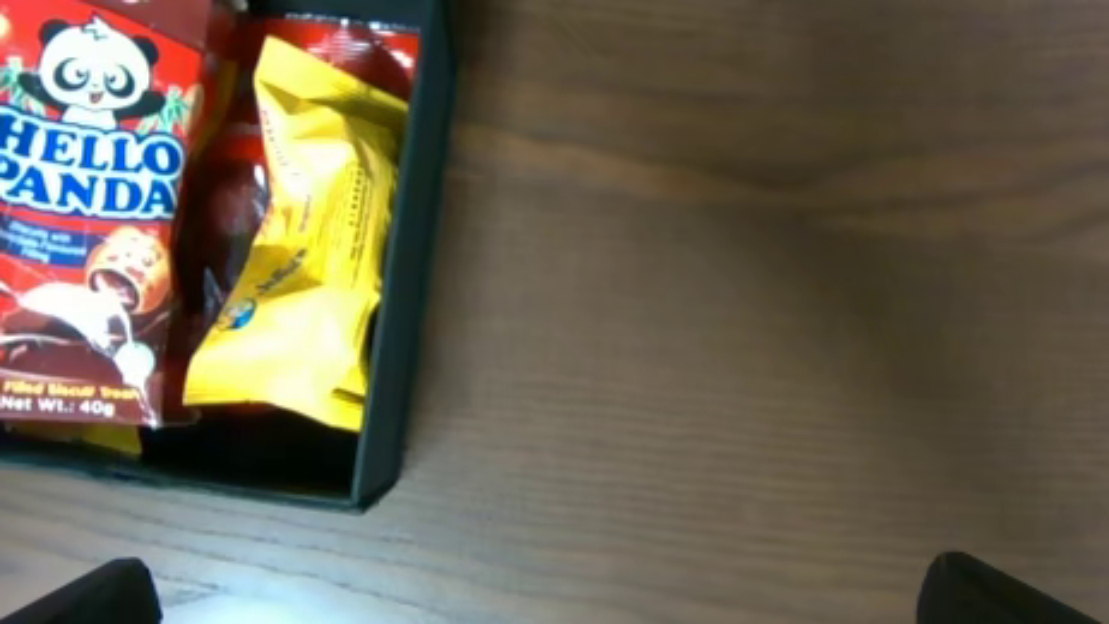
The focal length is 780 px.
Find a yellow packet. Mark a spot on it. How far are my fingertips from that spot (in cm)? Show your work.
Where the fingertips would meet: at (524, 618), depth: about 9.5 cm
Yellow packet: at (279, 356), depth: about 23.2 cm
Forward = object depth - fingertip depth = 23.2 - 9.5 = 13.7 cm
Right of the fingertips: about -7.3 cm
Down from the fingertips: about -2.8 cm
Distance = sqrt(forward^2 + right^2 + down^2) = sqrt(13.7^2 + (-7.3)^2 + (-2.8)^2) = 15.8 cm
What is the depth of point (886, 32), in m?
0.34
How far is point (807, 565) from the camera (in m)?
0.32
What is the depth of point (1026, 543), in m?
0.32
